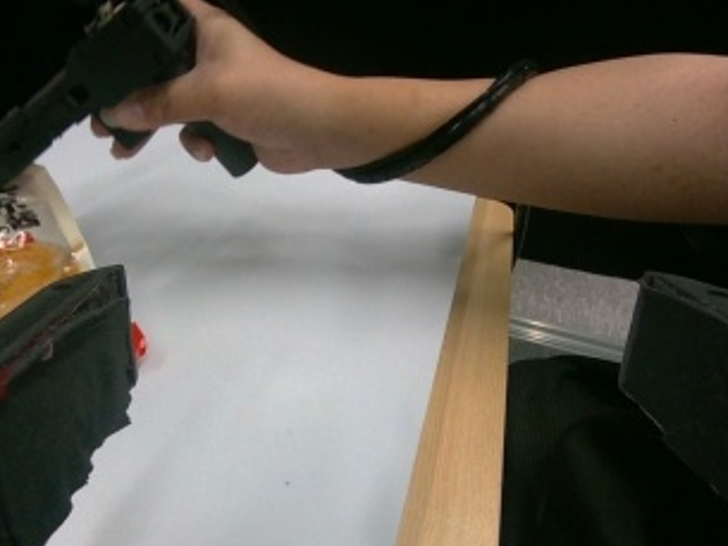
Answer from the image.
Does the camera see pixel (x=395, y=194) at a greater distance than pixel (x=184, y=330)?
Answer:
Yes.
Determine whether pixel (x=65, y=416) or pixel (x=433, y=261) is closer to the camera.
Answer:
Pixel (x=65, y=416).
Depth ordering question: pixel (x=328, y=480) in front of pixel (x=726, y=87) relative to the camera?
Answer:
Yes.
